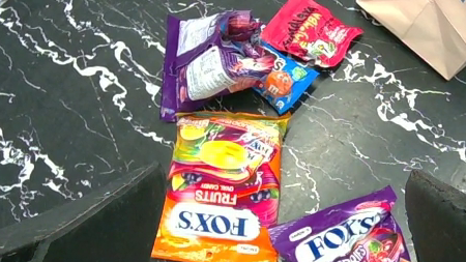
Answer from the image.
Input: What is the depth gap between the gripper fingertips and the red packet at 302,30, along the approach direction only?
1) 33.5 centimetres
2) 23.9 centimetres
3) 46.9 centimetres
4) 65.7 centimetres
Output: 1) 33.5 centimetres
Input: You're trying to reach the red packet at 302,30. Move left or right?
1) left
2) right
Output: 2) right
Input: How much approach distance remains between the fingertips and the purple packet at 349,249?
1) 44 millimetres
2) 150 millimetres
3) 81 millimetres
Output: 3) 81 millimetres
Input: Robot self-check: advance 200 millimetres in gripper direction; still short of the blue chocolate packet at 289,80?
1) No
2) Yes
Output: 2) Yes
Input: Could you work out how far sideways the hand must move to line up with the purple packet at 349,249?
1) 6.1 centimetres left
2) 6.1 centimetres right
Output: 2) 6.1 centimetres right
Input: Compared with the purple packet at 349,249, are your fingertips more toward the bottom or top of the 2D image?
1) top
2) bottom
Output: 1) top
